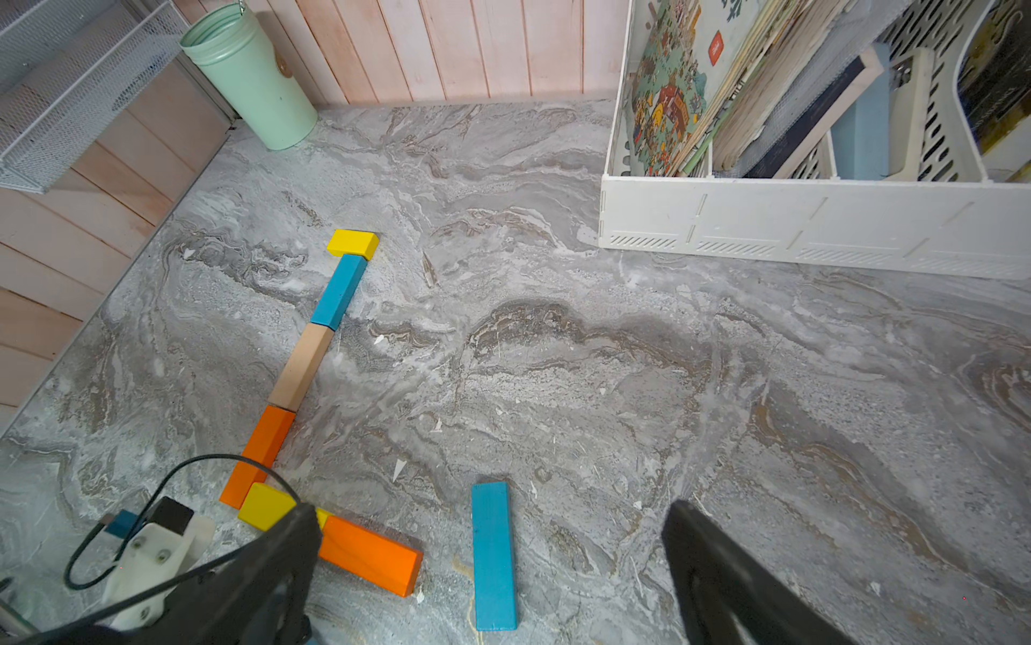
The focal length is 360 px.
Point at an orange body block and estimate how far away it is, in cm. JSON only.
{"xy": [377, 558], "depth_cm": 29.3}
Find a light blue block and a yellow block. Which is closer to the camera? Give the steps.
Light blue block: at (492, 529), depth ≈ 28.2 cm
Yellow block: at (352, 243), depth ≈ 46.1 cm
Depths: 28.2 < 46.1
Closer to the camera: light blue block
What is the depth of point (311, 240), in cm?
50.5
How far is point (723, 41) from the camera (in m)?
0.261
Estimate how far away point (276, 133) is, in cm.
60.5
